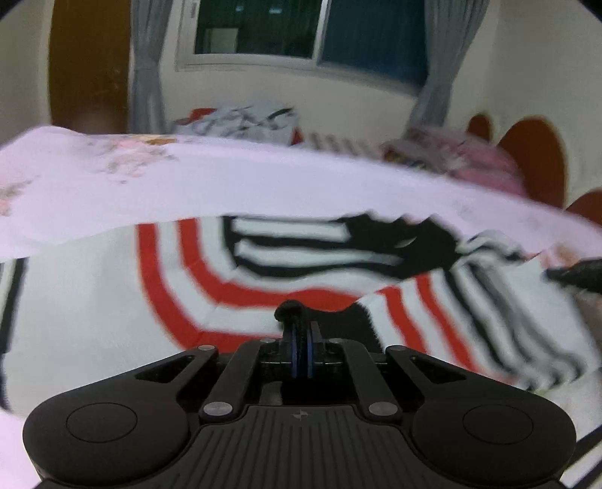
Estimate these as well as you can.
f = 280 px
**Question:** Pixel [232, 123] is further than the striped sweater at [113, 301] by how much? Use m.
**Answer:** 0.949 metres

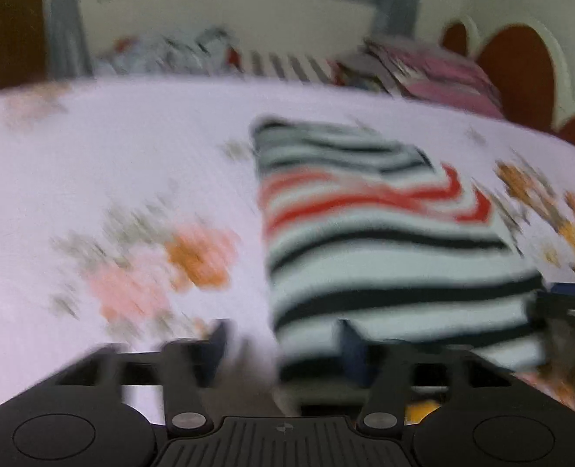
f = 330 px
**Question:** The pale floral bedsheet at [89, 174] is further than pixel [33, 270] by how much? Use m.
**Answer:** 0.092 metres

